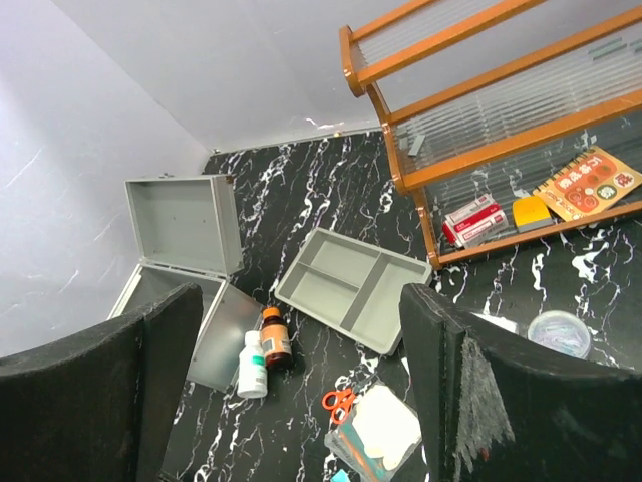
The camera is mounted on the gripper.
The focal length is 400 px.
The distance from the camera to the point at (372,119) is 81.5 centimeters.
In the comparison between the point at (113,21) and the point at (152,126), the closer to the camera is the point at (113,21).
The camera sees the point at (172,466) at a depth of 63.9 centimeters.
